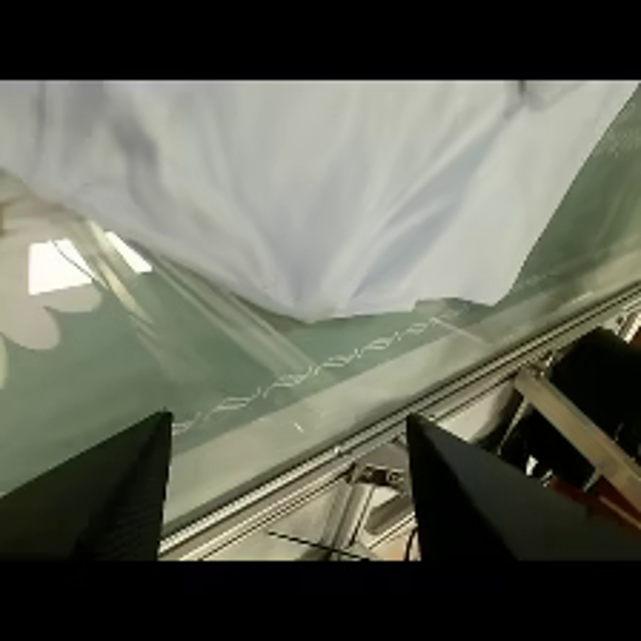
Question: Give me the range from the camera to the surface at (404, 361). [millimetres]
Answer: The camera is 435 mm from the surface at (404, 361).

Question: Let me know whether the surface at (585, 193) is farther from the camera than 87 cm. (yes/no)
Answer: No

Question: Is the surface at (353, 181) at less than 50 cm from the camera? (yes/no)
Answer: Yes

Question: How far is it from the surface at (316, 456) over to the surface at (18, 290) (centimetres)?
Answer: About 24.7 cm, straight-line.

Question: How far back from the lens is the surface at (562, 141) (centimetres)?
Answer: 41.9 cm or so.

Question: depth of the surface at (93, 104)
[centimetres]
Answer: Somewhere near 19.8 cm.

